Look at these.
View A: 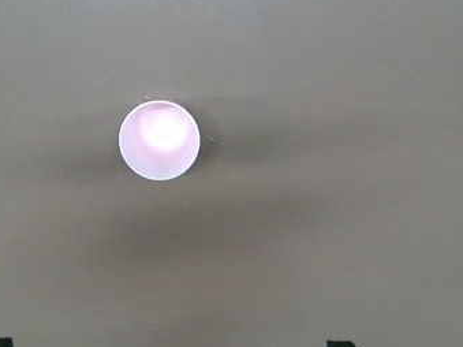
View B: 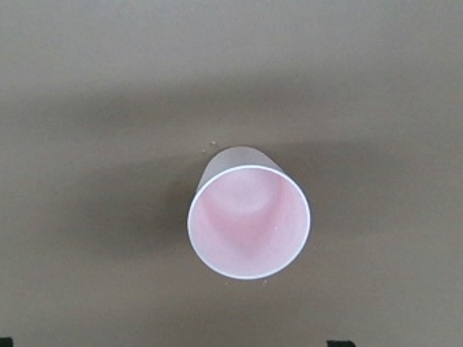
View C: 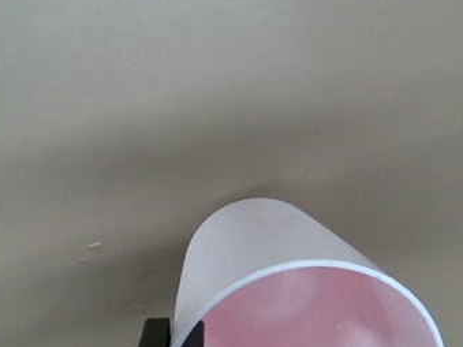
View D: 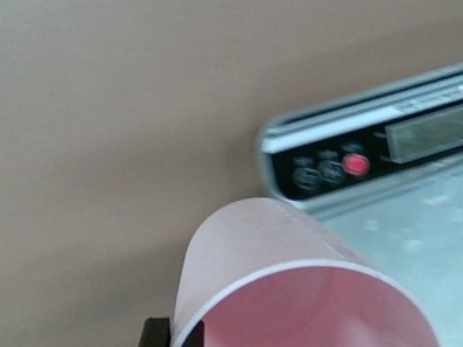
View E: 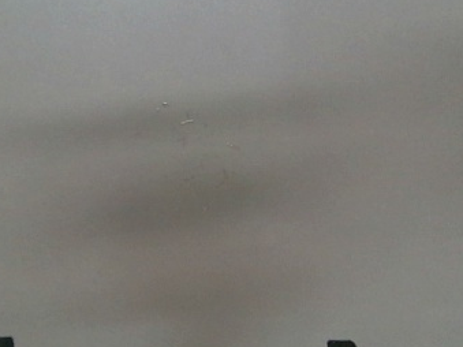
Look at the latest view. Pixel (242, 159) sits 57cm from the camera.
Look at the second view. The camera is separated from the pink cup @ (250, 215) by 41cm.
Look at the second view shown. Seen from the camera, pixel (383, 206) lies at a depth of 42cm.
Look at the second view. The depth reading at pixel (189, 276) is 43cm.
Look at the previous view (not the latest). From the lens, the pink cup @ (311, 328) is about 22cm away.
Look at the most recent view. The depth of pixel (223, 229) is 60cm.
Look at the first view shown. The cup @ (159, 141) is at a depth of 53cm.
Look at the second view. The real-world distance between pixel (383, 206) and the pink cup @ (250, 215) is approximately 10cm.
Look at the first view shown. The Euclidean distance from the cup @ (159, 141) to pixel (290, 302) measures 26cm.
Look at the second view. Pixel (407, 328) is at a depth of 46cm.
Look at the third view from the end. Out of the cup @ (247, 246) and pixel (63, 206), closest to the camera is the cup @ (247, 246).
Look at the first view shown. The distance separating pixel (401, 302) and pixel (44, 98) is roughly 48cm.
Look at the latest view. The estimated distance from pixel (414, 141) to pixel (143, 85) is 30cm.
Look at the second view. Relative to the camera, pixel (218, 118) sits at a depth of 39cm.
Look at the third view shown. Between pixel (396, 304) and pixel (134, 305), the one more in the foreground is pixel (396, 304).
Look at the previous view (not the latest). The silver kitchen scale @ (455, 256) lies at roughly 31cm from the camera.
